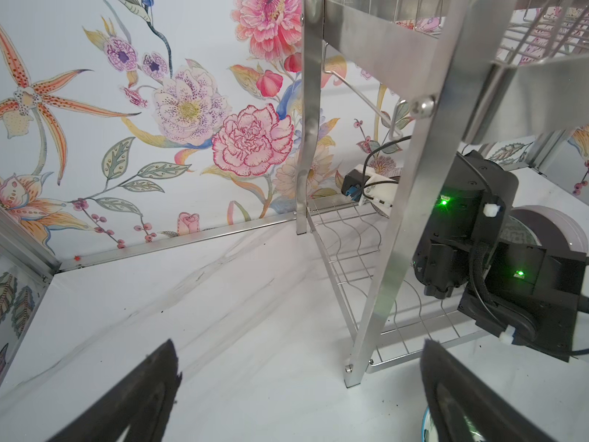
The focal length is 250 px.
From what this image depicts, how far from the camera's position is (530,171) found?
24.59 inches

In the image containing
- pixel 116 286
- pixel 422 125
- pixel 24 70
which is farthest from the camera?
pixel 116 286

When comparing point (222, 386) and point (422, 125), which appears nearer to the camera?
point (422, 125)

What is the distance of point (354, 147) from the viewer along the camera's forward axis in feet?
1.76

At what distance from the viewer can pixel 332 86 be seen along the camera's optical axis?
0.44m

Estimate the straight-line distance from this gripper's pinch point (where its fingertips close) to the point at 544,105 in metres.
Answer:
0.14

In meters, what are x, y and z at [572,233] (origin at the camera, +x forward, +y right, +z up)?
(0.318, 0.366, -0.015)

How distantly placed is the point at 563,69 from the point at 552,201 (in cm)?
66.7

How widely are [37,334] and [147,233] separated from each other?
0.707ft

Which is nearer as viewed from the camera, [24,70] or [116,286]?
[24,70]

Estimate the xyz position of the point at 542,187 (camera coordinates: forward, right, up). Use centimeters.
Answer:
(58.3, 59.9, 7.6)

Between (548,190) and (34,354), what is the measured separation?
41.20 inches

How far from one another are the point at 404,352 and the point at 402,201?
0.32m

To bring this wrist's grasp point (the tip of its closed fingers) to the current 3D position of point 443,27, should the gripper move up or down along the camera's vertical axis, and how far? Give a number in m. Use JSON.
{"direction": "up", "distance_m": 0.112}

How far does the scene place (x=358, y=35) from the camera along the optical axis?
17.5 cm

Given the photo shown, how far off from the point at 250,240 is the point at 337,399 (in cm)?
29.8

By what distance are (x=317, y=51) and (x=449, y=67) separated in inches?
7.85

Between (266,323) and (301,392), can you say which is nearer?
(301,392)

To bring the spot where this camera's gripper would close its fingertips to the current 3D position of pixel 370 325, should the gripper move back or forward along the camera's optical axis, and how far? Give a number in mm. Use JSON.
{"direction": "forward", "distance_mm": 122}

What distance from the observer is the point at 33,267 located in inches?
18.91

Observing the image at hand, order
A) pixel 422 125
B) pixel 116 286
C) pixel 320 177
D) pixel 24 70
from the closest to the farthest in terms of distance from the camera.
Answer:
pixel 422 125 → pixel 24 70 → pixel 116 286 → pixel 320 177

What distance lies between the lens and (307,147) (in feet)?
1.08

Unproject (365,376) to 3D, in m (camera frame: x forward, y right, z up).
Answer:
(0.344, 0.098, -0.200)

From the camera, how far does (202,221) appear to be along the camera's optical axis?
0.55 metres

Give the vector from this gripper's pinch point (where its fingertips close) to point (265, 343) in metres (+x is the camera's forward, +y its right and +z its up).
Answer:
(0.284, -0.044, -0.123)

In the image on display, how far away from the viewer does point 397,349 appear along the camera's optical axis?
36.5cm

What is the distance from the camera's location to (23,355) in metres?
0.38
